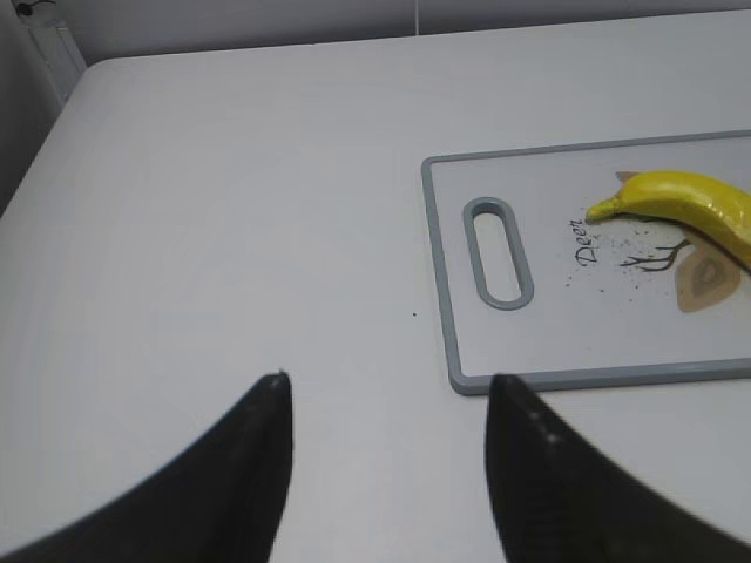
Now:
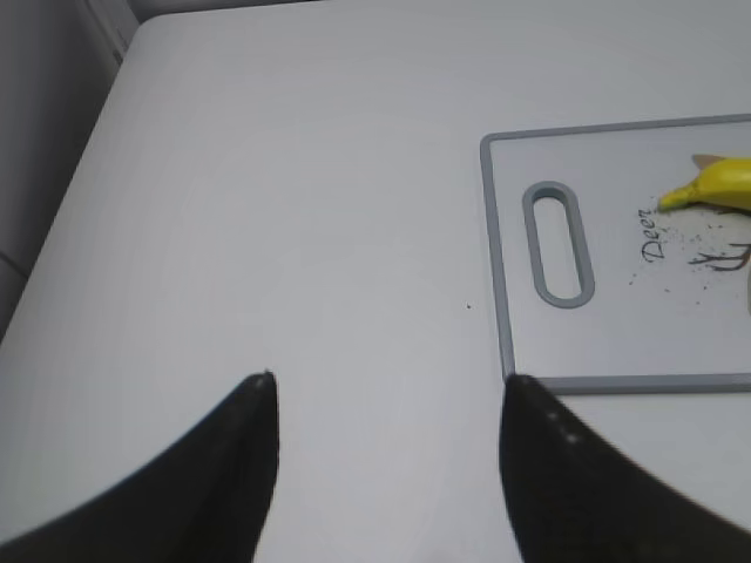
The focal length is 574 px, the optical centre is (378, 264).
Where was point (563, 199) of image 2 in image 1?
[501, 214]
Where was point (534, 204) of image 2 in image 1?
[474, 219]
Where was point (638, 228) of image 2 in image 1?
[571, 236]
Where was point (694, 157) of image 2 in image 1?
[617, 174]
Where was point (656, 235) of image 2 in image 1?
[588, 241]
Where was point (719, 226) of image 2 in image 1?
[646, 232]
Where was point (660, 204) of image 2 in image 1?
[588, 215]
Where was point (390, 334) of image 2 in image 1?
[335, 342]
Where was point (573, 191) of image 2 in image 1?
[509, 205]
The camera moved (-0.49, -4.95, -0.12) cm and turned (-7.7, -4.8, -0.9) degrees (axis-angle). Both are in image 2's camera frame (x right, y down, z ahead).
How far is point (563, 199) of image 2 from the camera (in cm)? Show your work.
Same point in image 1: (501, 214)
Lens distortion: small
Without the rotation = (501, 214) rotated by (7.7, 4.8, 0.9) degrees = (557, 135)
Parallax in y = 135 − 199 = -64 px
Pixels from centre = 135 − 264 = -129 px
Depth = (focal length × move down − pixels from centre × move ahead) ÷ parallax = (574 × (-4.95) − (-129) × (-0.12)) ÷ (-64) = (-2841.3 − 15.48) ÷ (-64) = -2856.78 ÷ (-64) = 44.6 cm
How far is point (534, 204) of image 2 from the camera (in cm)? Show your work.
Same point in image 1: (474, 219)
Lens distortion: small
Without the rotation = (474, 219) rotated by (7.7, 4.8, 0.9) degrees = (528, 140)
Parallax in y = 140 − 204 = -64 px
Pixels from centre = 140 − 264 = -124 px
Depth = (focal length × move down − pixels from centre × move ahead) ÷ parallax = (574 × (-4.95) − (-124) × (-0.12)) ÷ (-64) = (-2841.3 − 14.88) ÷ (-64) = -2856.18 ÷ (-64) = 44.6 cm
